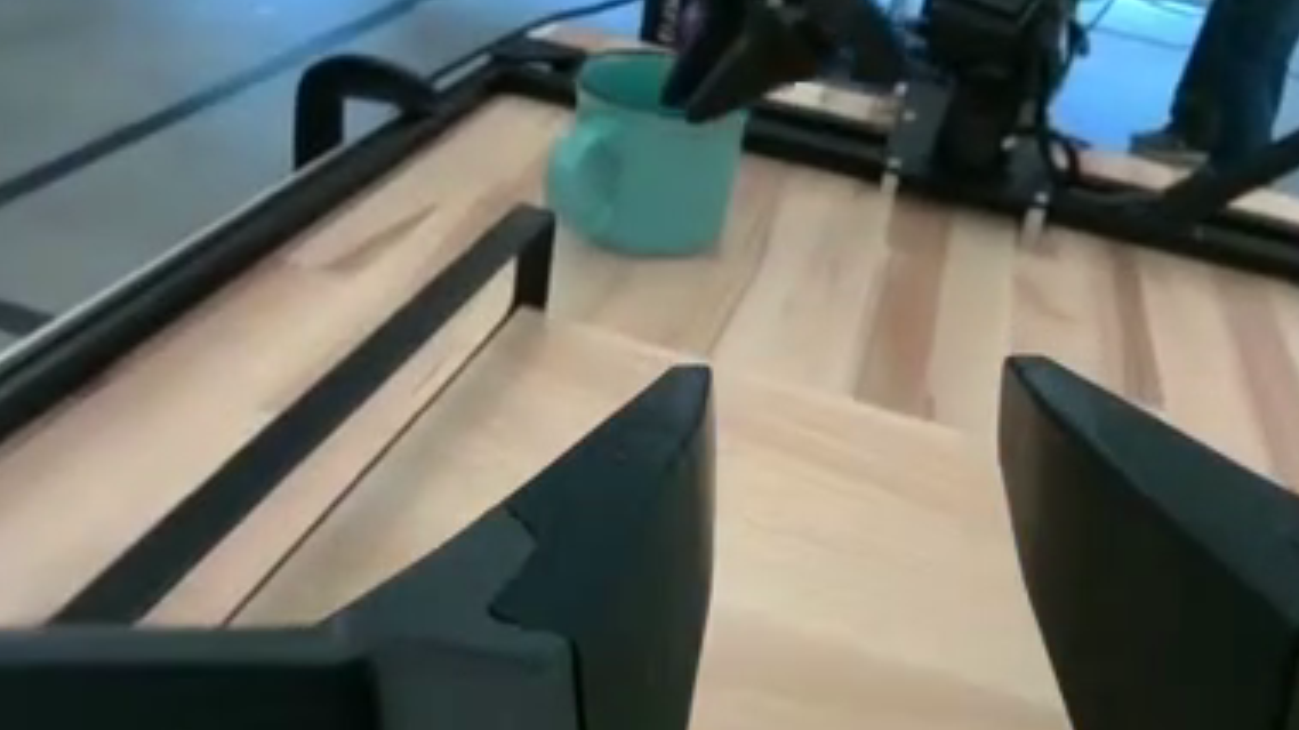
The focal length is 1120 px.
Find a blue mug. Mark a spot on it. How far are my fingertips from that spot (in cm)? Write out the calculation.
Where the fingertips would meet: pixel (854, 411), depth ≈ 11.0 cm
Blue mug: pixel (639, 186), depth ≈ 64.1 cm
Forward = object depth - fingertip depth = 64.1 - 11.0 = 53.1 cm
Right of the fingertips ≈ -7.5 cm
Down from the fingertips ≈ -3.7 cm
Total distance = √(forward² + right² + down²) = √(53.1² + (-7.5)² + (-3.7)²) = 53.8 cm
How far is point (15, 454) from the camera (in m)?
0.437
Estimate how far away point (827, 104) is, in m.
0.972
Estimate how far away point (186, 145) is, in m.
2.550
